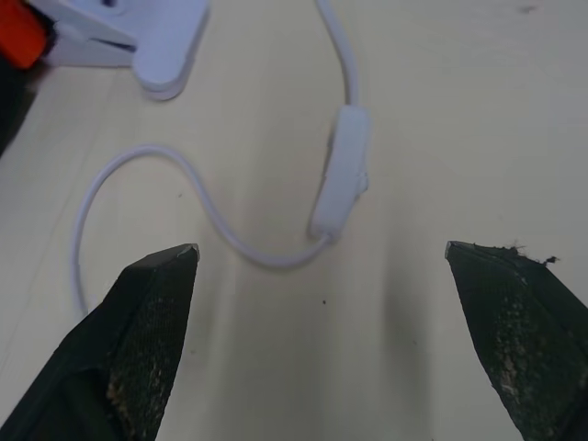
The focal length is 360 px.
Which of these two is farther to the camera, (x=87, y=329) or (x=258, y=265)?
(x=258, y=265)

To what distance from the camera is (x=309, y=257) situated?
0.537ft

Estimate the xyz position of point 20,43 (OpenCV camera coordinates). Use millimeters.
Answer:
(-156, -102, 204)

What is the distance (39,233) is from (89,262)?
3.7 centimetres

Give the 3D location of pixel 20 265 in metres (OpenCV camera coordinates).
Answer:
(-0.145, 0.023, 0.189)

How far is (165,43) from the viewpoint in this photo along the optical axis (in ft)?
0.674

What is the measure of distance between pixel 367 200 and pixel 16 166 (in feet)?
0.671

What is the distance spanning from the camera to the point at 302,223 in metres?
0.172

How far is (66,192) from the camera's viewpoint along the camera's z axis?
200mm

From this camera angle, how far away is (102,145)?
206 mm

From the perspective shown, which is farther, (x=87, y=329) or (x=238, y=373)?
(x=238, y=373)

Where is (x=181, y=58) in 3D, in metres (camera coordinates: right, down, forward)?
(-0.064, -0.093, 0.203)

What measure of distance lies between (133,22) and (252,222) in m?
0.140

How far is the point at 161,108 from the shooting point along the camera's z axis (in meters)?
0.207

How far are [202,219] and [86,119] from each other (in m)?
0.104

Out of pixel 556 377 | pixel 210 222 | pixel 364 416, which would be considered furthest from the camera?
pixel 210 222

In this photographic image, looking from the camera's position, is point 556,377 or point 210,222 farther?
point 210,222

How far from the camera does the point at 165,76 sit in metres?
0.199

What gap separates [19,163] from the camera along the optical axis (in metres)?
0.213

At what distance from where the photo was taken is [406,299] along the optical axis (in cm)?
15.5

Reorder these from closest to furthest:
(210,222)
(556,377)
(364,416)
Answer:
(556,377)
(364,416)
(210,222)

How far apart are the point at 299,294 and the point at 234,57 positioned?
5.61 inches

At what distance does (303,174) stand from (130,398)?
5.27 inches
